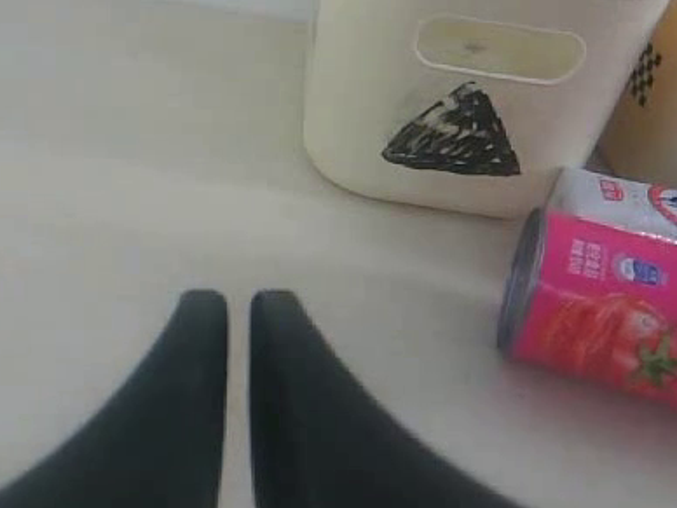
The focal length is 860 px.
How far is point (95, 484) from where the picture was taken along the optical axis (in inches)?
2.73

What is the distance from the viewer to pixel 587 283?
363 millimetres

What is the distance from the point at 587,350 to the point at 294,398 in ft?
1.003

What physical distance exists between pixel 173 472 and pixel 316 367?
2.5 centimetres

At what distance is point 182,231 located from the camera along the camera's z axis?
0.423 meters

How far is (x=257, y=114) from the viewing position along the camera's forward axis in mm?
530

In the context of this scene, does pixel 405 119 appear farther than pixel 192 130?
No

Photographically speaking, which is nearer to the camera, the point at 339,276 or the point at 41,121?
the point at 339,276

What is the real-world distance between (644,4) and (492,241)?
0.457 feet

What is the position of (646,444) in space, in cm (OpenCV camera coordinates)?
(12.3, 7.5, 37.7)

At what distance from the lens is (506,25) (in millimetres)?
400

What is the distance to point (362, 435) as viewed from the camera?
0.261 feet

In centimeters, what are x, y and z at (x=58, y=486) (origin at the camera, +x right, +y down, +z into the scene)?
(-2.2, 1.8, 6.9)

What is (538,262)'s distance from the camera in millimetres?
370

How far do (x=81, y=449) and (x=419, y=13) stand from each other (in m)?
0.349

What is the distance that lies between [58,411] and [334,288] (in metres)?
0.142

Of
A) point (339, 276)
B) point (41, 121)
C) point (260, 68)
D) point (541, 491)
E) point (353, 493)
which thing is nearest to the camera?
point (353, 493)

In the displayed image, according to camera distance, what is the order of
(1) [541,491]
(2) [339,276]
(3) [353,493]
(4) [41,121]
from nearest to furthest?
1. (3) [353,493]
2. (1) [541,491]
3. (2) [339,276]
4. (4) [41,121]

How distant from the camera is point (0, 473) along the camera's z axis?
0.985ft

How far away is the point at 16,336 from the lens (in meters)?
0.349

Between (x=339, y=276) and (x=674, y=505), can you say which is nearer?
(x=674, y=505)

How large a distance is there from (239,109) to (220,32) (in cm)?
11.6

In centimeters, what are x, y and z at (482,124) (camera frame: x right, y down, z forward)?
(7.2, -6.5, 43.9)
